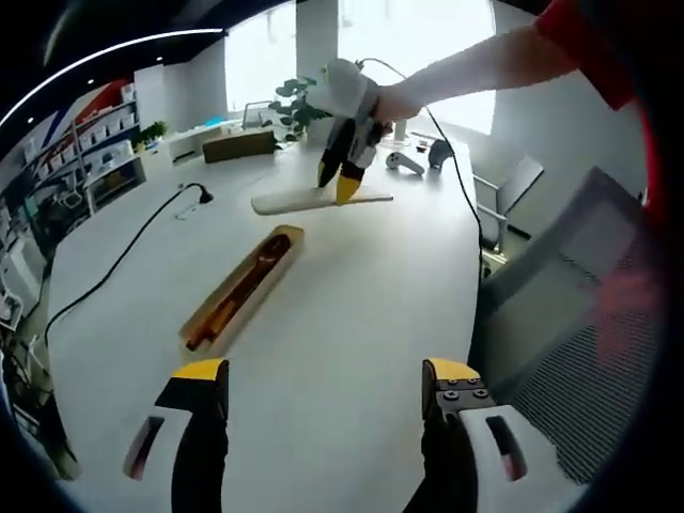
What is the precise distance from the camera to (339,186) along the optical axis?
29.2 cm

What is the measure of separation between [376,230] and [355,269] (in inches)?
4.35

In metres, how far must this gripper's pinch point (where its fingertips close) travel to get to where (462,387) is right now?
0.08

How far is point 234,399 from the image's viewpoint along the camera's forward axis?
0.559 feet

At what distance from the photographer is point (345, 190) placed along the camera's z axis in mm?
292

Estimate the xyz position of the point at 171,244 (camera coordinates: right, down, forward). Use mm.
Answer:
(-313, -28, 354)

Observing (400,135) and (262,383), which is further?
(400,135)

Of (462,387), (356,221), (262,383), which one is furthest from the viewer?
(356,221)

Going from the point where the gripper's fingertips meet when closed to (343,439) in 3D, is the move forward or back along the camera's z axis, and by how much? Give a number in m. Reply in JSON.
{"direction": "forward", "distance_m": 0.024}

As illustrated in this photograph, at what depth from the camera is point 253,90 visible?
2.89 m

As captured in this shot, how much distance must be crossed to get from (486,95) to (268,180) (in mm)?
2415

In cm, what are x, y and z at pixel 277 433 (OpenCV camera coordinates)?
(-5.0, 15.3, 15.0)

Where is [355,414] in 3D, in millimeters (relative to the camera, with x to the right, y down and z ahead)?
(19, 140, 168)

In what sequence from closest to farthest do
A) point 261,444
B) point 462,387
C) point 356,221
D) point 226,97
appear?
point 462,387 → point 261,444 → point 356,221 → point 226,97

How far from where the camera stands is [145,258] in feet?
1.05

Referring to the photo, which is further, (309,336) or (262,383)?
(309,336)

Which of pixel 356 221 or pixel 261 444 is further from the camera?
pixel 356 221

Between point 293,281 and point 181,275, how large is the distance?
7.25 inches

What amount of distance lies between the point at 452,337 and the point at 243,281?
0.861 feet

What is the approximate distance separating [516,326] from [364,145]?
0.31 m

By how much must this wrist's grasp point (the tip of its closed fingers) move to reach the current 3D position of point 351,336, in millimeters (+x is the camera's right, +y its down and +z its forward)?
(21, 33, 110)

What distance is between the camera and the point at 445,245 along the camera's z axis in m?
0.36

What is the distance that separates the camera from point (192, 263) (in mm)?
315

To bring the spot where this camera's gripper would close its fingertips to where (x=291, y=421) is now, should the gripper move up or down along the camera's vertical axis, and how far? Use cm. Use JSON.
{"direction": "down", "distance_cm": 9.4}

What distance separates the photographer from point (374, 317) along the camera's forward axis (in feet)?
0.83

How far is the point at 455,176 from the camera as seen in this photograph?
683 millimetres

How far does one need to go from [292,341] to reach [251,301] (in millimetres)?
77
